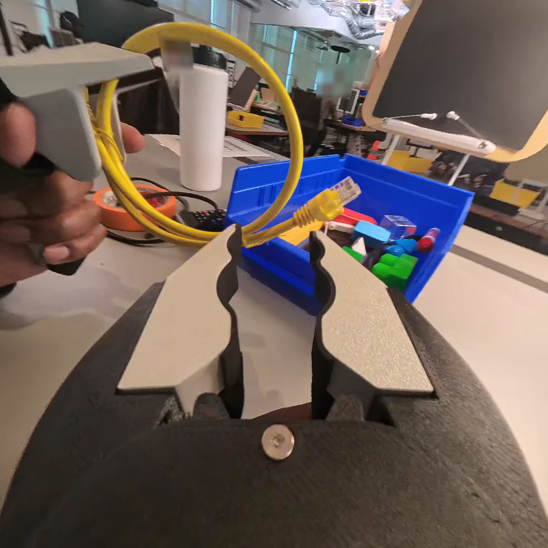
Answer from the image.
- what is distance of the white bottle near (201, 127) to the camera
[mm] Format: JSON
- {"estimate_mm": 412}
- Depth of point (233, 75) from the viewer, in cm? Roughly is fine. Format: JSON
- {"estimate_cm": 326}
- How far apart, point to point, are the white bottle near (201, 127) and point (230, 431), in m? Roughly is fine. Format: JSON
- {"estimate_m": 0.46}
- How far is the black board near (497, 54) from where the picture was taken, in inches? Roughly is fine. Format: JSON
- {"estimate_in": 17}
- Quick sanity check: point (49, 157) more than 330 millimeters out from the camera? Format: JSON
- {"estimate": false}
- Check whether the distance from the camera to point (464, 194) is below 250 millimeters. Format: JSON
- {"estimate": false}
